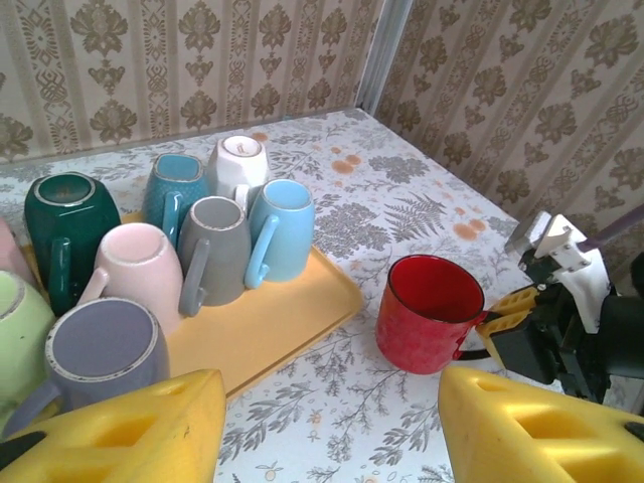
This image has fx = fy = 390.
On the horizontal axis of the image, the gripper is positioned relative to the yellow tray located at x=247, y=337 on the right.
In this photo, the way the yellow tray located at x=247, y=337 must go, left or right, to reach the red mug located at x=433, y=302 is right.
Since the red mug located at x=433, y=302 won't move, the pink mug located at x=137, y=267 must go to the right in the image to meet it.
From the camera's view, relative to the grey mug located at x=215, y=233, the red mug located at x=433, y=302 is on the right.
